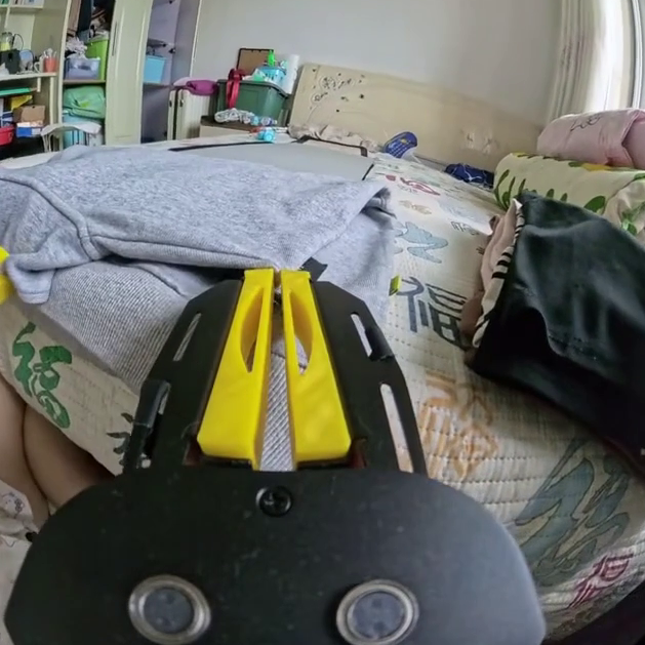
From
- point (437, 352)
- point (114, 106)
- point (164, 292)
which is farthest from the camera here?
point (114, 106)

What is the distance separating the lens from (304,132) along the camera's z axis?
2.00 m

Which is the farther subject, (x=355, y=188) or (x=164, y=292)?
(x=355, y=188)

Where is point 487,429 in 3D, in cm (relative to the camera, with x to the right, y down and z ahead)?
(12.8, 8.5, 20.1)

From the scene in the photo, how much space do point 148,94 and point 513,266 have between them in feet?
13.42

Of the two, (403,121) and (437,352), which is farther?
(403,121)

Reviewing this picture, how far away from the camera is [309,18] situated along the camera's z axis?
6.056 feet

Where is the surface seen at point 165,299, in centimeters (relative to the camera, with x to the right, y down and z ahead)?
(-10.3, -1.3, 17.1)

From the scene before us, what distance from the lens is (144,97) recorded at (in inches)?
92.13

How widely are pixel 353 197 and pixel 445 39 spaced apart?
3.00 metres

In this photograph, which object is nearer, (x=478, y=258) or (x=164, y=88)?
(x=478, y=258)

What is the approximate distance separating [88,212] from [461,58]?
10.590 ft

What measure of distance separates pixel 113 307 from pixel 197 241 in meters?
0.08

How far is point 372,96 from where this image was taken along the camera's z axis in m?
2.19

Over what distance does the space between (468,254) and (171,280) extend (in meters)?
0.46

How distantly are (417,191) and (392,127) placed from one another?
79.92 inches

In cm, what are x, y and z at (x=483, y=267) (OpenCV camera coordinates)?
(23.2, -7.1, 37.7)

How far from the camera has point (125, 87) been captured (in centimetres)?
188.7

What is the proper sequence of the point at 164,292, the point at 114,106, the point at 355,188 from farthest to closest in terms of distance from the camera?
the point at 114,106 > the point at 355,188 > the point at 164,292

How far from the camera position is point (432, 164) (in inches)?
90.95

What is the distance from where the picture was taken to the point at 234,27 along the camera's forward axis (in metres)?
1.95

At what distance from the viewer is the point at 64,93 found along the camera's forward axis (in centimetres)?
139.6

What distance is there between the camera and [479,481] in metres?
0.18
